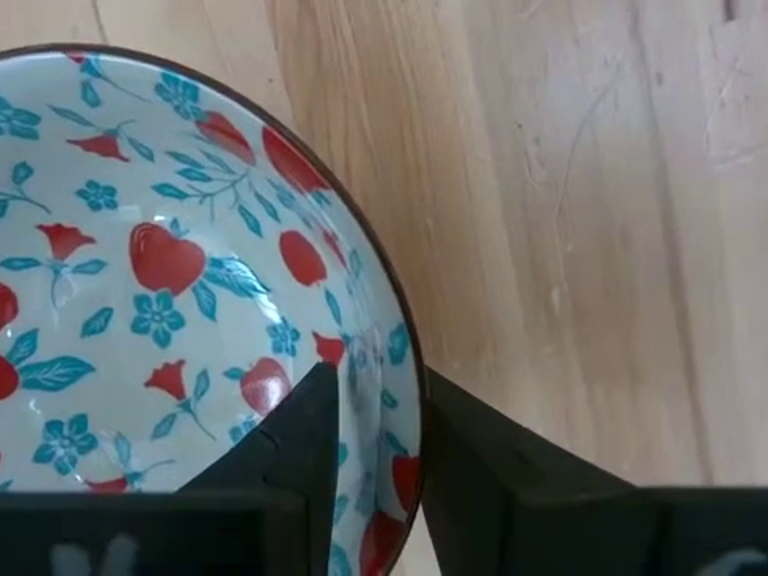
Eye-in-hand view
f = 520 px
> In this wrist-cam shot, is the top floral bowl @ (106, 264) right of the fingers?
no
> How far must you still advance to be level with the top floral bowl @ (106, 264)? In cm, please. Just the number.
3.5
